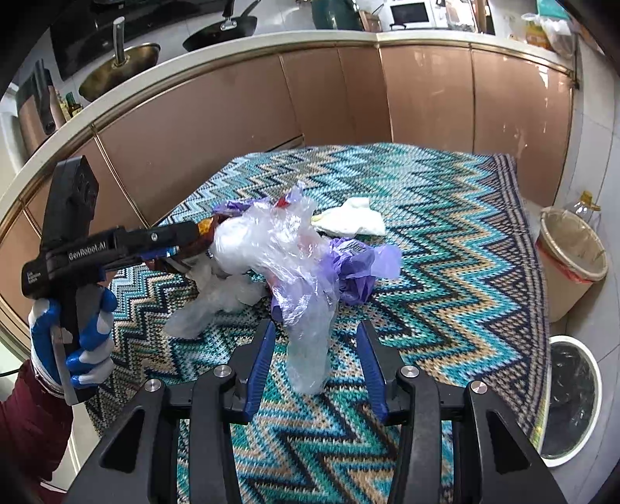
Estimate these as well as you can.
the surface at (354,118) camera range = 0.88 m
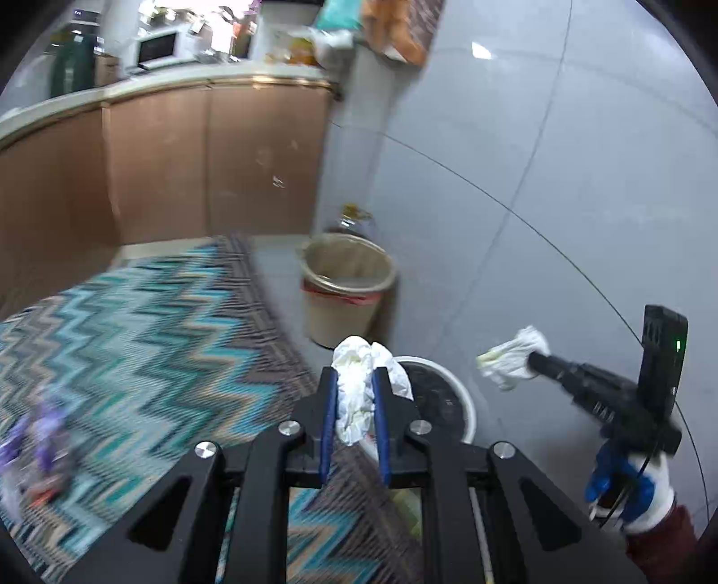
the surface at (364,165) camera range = 0.87 m
